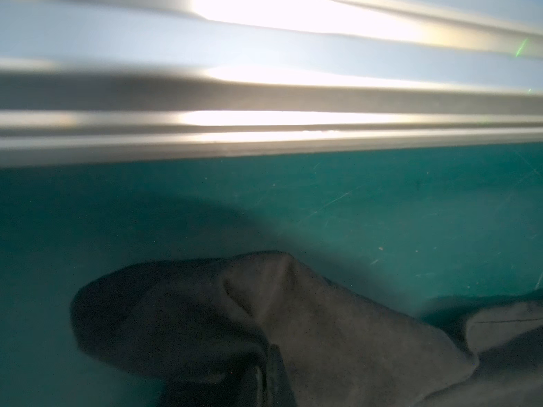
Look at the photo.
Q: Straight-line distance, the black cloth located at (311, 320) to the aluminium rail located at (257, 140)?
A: 9.9 cm
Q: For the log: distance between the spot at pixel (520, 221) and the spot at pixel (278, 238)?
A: 21.5 cm
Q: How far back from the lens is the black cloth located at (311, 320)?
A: 11.8 cm
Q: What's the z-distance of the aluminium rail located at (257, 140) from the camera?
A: 14.3 cm
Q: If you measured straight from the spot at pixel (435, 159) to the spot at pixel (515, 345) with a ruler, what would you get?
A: 13.1 cm
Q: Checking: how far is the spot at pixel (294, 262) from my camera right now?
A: 11.9 cm
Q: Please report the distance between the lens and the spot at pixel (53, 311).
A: 9.6 cm
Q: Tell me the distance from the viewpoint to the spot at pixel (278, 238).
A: 13.4 cm
